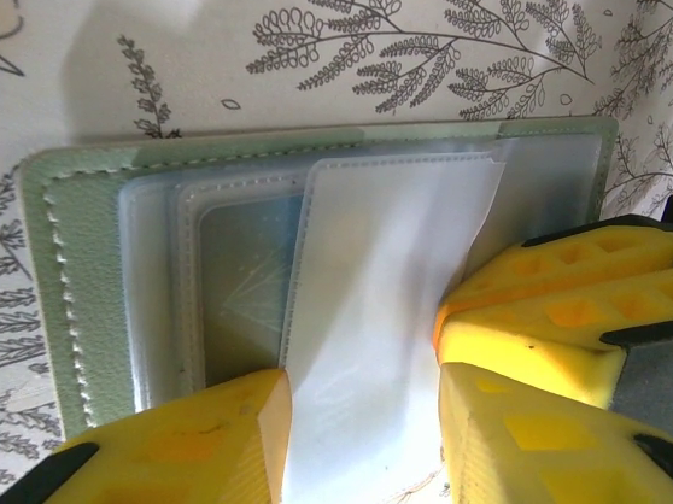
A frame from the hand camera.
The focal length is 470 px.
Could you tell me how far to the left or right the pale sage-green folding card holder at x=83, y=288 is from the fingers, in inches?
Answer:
Looks like 1.8 inches to the left.
